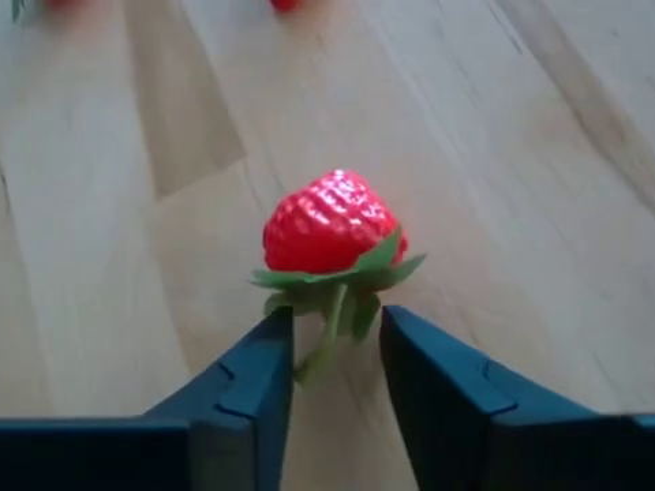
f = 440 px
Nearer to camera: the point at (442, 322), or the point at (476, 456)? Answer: point at (476, 456)
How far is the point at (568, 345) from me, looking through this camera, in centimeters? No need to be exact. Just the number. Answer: 10
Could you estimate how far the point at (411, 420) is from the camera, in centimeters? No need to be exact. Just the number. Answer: 9
